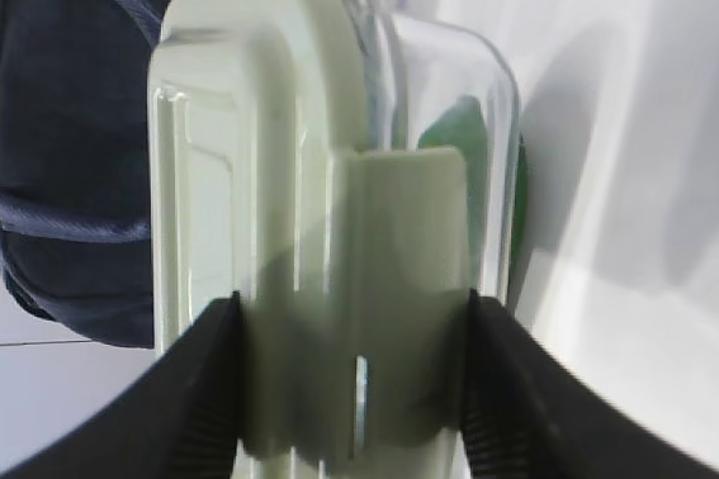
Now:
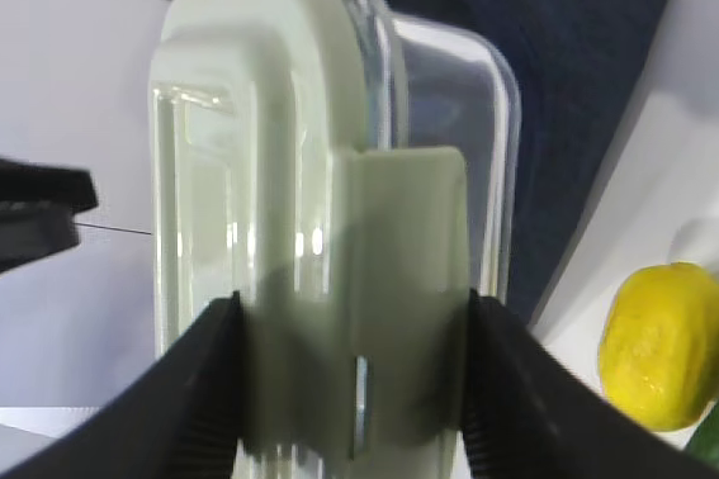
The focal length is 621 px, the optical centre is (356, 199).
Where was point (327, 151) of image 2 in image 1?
moved
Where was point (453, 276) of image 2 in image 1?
moved
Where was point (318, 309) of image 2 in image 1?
moved
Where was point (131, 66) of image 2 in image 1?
hidden
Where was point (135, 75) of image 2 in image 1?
hidden
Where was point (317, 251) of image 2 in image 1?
moved
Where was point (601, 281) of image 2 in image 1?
hidden
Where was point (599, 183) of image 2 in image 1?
hidden
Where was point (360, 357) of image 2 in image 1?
moved
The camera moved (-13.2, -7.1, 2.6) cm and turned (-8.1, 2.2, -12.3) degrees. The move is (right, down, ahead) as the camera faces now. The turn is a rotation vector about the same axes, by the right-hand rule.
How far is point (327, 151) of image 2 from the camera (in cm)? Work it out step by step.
Same point in image 1: it moved, so can't triangulate
Depth by eye ≈ 9.0 cm
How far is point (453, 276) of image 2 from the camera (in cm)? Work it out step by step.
Same point in image 1: it moved, so can't triangulate
Depth by eye ≈ 10.1 cm
